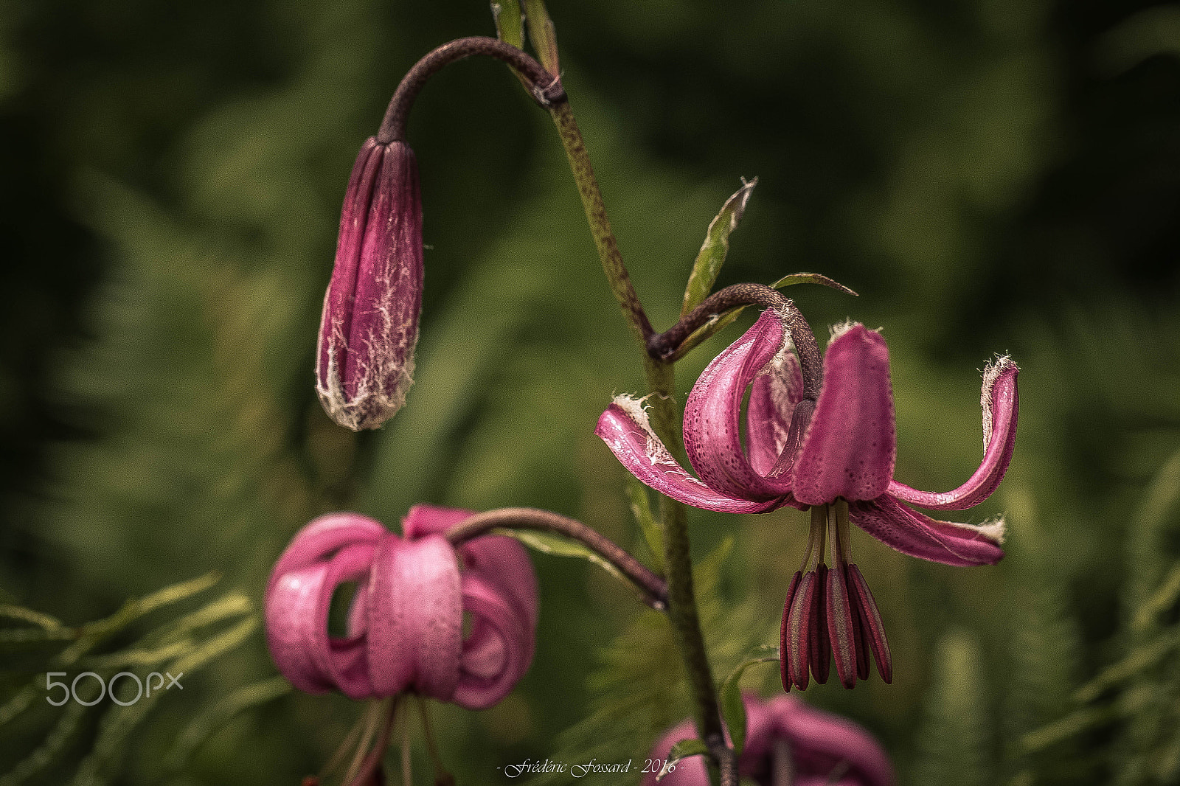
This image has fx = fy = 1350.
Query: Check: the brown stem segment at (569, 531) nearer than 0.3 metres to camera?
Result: yes
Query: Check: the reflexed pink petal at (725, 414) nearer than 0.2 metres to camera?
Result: yes
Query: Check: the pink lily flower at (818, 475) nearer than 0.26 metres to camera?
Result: yes
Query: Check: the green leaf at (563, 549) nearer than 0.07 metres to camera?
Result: no
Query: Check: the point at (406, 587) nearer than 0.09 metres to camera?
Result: no
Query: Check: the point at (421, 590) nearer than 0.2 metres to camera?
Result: yes
